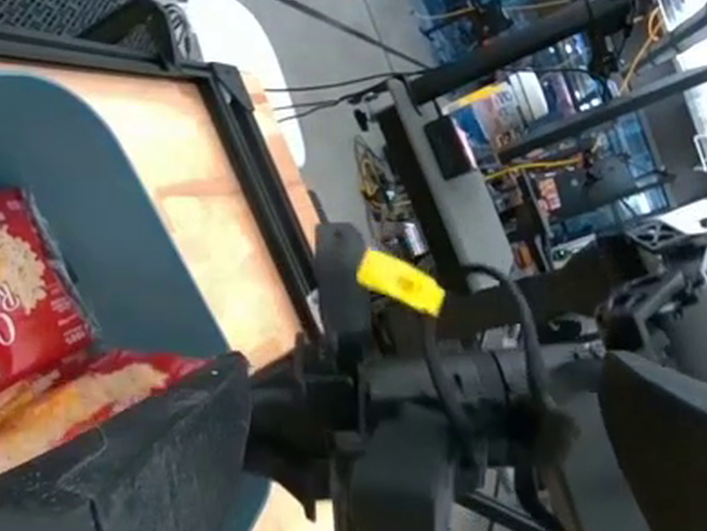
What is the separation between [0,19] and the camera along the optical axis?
83.3cm

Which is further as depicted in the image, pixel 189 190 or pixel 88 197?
pixel 189 190

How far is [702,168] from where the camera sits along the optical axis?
470.2 centimetres

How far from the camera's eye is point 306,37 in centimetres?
371.8

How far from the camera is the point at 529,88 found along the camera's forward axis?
1247mm

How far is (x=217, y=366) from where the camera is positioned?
0.318 ft

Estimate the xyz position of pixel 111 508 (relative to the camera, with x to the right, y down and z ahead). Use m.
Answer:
(-0.025, 0.025, 0.061)

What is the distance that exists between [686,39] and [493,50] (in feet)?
12.657

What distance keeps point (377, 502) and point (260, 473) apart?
83 mm

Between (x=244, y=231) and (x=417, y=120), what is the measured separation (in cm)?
49.1

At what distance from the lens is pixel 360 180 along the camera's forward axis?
3.638 meters

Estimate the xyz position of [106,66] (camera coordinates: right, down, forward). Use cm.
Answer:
(-22.3, -18.0, 54.3)

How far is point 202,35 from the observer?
1.300 meters

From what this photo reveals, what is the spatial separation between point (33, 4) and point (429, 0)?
528.6 centimetres

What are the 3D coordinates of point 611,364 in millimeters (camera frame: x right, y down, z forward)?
(45, 17, 101)

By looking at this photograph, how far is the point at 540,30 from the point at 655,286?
2.783 ft

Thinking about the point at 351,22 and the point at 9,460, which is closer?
the point at 9,460

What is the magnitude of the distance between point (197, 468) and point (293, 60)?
3.543 metres

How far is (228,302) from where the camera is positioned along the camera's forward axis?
604 millimetres

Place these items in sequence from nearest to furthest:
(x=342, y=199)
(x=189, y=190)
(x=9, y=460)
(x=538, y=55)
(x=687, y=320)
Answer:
(x=687, y=320) → (x=9, y=460) → (x=189, y=190) → (x=538, y=55) → (x=342, y=199)

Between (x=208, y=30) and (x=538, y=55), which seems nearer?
(x=538, y=55)

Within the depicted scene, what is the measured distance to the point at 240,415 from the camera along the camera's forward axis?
0.328 ft

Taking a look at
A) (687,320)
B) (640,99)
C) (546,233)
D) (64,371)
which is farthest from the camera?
(546,233)
